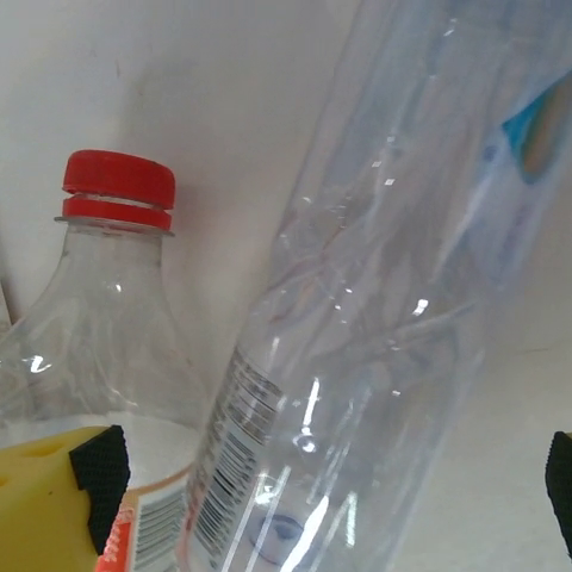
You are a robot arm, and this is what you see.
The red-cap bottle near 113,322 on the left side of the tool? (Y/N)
Y
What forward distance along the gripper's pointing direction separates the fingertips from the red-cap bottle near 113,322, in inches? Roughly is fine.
2in
